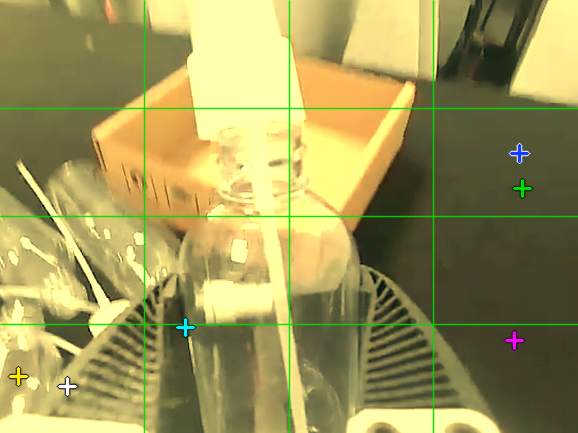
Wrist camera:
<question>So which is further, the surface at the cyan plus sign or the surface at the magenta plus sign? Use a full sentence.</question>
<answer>Of the surface at the cyan plus sign and the surface at the magenta plus sign, the one sitting further away is the surface at the magenta plus sign.</answer>
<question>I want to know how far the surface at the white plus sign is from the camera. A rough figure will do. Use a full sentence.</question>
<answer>From where the picture was taken, the surface at the white plus sign is about 86 mm away.</answer>
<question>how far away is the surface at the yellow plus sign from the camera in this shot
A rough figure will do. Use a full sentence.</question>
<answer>The surface at the yellow plus sign is at a depth of 205 mm.</answer>
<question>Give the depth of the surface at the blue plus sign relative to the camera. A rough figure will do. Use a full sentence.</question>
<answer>Along the camera's viewing axis, the surface at the blue plus sign is 346 mm out.</answer>
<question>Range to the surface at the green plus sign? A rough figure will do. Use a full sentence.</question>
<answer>The surface at the green plus sign lies at roughly 322 mm from the camera.</answer>
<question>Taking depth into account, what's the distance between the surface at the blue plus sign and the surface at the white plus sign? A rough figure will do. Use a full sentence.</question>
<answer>Measured point to point, the surface at the blue plus sign and the surface at the white plus sign are 337 mm apart.</answer>
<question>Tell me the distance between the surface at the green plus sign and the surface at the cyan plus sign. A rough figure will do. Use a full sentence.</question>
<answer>The 3D distance between the surface at the green plus sign and the surface at the cyan plus sign comes to 273 mm.</answer>
